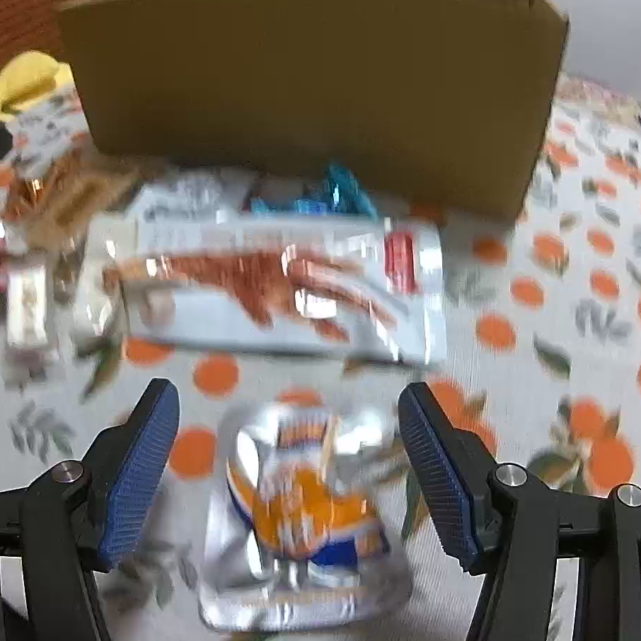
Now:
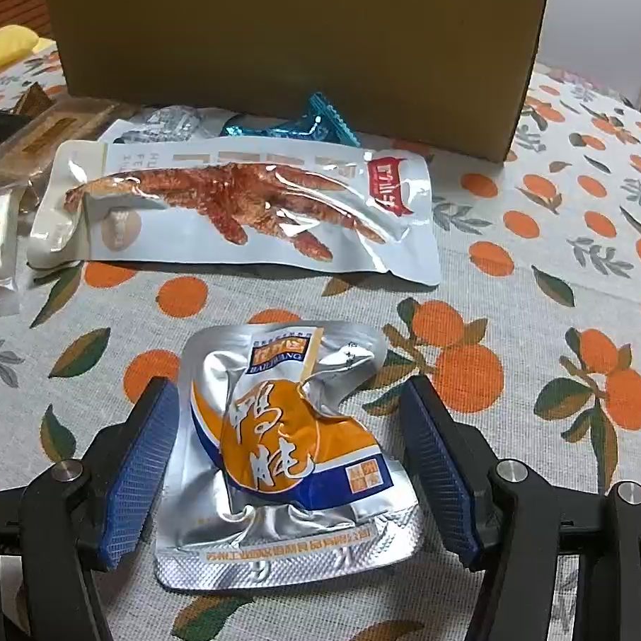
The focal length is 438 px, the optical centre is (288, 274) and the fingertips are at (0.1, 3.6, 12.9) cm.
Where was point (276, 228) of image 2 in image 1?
[299, 310]
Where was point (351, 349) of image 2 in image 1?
[364, 432]
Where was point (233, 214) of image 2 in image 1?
[259, 296]
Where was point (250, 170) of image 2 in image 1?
[274, 257]
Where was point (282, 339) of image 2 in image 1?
[304, 424]
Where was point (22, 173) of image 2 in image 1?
[56, 244]
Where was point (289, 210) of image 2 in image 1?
[309, 293]
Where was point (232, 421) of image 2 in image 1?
[262, 496]
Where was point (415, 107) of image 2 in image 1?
[431, 173]
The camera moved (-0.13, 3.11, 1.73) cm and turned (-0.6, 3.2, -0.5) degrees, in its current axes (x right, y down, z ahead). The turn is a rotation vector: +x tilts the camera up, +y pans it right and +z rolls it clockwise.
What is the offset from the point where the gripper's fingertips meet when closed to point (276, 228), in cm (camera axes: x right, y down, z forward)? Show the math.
Same point in image 1: (299, 310)
Lens distortion: small
Corrected for the turn = (299, 310) rotated by (0.6, -3.2, 0.5) degrees = (274, 305)
Disparity in y = 305 - 228 = 77 px
Pixels from centre = 305 - 274 = 31 px
Depth = (focal length · move down - pixels from centre · move ahead) / disparity = (438 · 3.11 - 31 · 1.73) / 77 = (1362.18 - 53.63) / 77 = 1308.55 / 77 = 17.0 cm
Right of the camera = (x - centre x) · depth / focal length = (276 - 288) · 17.0 / 438 = -0.5 cm
Down from the camera = (y - centre y) · depth / focal length = (228 - 274) · 17.0 / 438 = -1.8 cm
Offset = (right, down, depth) - fingertips = (-0.5, -1.8, 17.0) - (0.1, 3.6, 12.9) = (-0.6, -5.4, 4.1) cm
Is that point where the fingertips would close? no
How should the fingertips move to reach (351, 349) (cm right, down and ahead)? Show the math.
Same point in image 1: (364, 432)
Lens distortion: too large to triangulate
Depth ≈ 12.5 cm
Right of the camera = (x - centre x) · depth / focal length = (351 - 288) · 12.5 / 438 = 1.8 cm
Down from the camera = (y - centre y) · depth / focal length = (349 - 274) · 12.5 / 438 = 2.1 cm
Offset = (right, down, depth) - fingertips = (1.8, 2.1, 12.5) - (0.1, 3.6, 12.9) = (1.7, -1.5, -0.4) cm
Is that point where the fingertips would close? maybe
